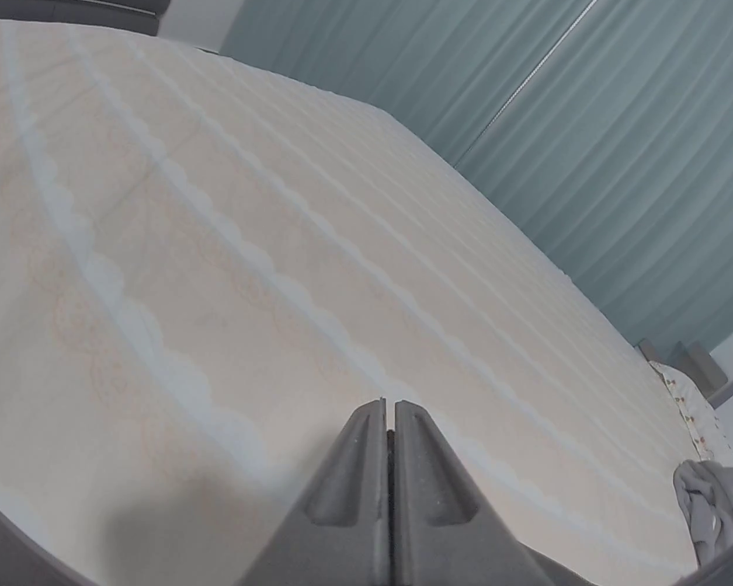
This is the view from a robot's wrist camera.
[request] As seen in the photo, which lies farther from the camera: pixel (141, 217) or pixel (457, 5)?
[reply] pixel (457, 5)
[request] As seen in the photo, which lies farther from the camera: pixel (334, 3) or pixel (204, 236)?
[reply] pixel (334, 3)
[request] As seen in the photo, which lies farther from the camera: pixel (216, 178) or pixel (549, 1)?
[reply] pixel (549, 1)
[request] Is pixel (320, 79) in excess of 290 cm from the lens? (Y/N)
[reply] N
[request] Give an estimate of the distance between pixel (457, 5) and pixel (334, 3).
[reply] 63.4 cm
[request] Based on this photo, what's the distance between pixel (320, 79) and pixel (141, 217)?
[reply] 158.6 cm
